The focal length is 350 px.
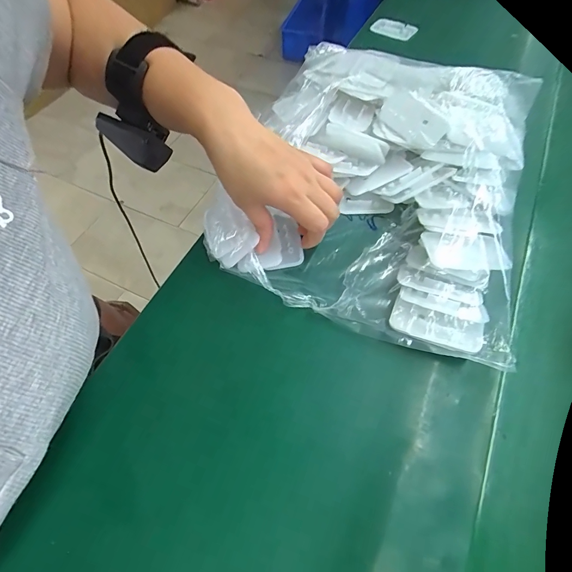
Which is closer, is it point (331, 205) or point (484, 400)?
point (484, 400)

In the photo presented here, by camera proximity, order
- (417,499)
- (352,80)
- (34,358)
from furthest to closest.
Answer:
(352,80) > (417,499) > (34,358)

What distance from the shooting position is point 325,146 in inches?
14.65

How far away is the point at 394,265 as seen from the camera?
30.3cm

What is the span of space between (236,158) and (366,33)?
16.47 inches

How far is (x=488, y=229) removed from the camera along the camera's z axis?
29.4 cm

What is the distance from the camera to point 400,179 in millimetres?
342

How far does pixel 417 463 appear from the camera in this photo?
0.807ft

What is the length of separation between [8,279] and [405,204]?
306 mm

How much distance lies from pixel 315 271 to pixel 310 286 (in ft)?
0.07

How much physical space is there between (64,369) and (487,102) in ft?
1.33

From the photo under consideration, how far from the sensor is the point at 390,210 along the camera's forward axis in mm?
352

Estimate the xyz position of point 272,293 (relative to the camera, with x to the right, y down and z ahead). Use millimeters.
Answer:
(-12, 7, 310)

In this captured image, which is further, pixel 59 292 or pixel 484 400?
pixel 484 400

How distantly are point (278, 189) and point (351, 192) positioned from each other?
115 mm

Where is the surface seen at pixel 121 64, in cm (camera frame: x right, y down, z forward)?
(-12.7, -17.1, 27.4)

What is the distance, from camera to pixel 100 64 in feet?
0.92

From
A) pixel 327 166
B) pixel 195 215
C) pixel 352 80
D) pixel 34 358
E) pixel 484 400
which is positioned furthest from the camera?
pixel 195 215

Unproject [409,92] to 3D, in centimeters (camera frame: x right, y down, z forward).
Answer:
(12.0, -18.7, 34.3)

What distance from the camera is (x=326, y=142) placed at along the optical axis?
37.1cm

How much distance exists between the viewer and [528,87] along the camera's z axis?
0.38m

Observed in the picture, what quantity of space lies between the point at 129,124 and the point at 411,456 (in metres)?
0.35

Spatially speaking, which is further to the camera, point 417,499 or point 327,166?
point 327,166
